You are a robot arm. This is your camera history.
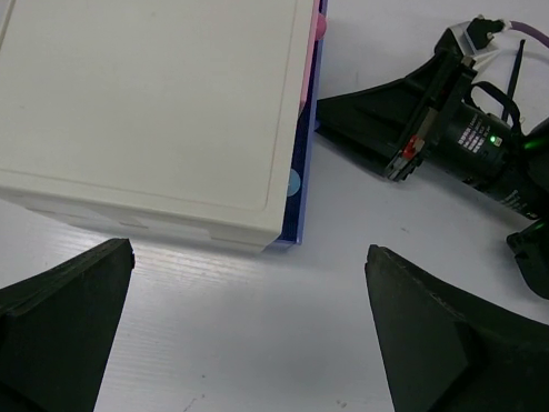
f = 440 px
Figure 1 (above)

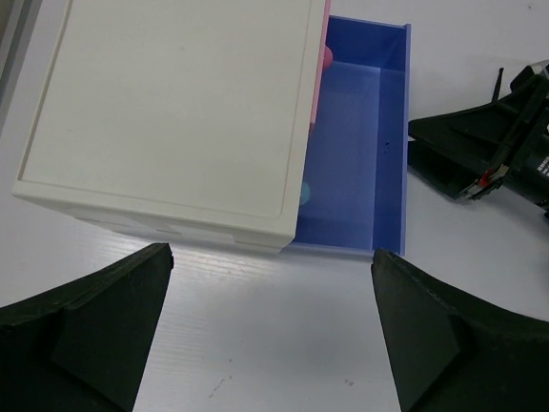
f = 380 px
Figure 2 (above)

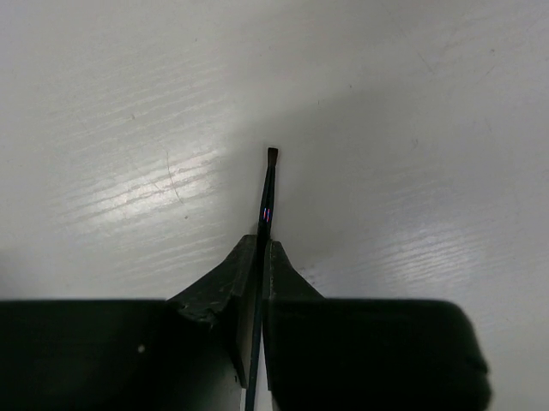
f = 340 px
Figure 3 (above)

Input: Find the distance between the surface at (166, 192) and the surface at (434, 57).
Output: ~122mm.
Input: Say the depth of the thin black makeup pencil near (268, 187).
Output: ~143mm.
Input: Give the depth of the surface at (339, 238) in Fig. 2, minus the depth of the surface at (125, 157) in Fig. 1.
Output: 163mm.
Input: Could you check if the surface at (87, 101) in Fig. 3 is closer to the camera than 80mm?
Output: No.
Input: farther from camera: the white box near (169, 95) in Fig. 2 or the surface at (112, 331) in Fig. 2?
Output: The white box near (169, 95) in Fig. 2.
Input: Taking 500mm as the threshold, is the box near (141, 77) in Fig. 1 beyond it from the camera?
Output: No.
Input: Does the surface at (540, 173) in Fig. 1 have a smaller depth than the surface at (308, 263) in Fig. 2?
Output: Yes.
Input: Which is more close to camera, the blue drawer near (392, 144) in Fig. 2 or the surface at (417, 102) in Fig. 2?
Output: The blue drawer near (392, 144) in Fig. 2.
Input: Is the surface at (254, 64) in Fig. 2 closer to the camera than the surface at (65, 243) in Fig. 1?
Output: Yes.
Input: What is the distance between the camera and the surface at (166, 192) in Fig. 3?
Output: ~144mm.
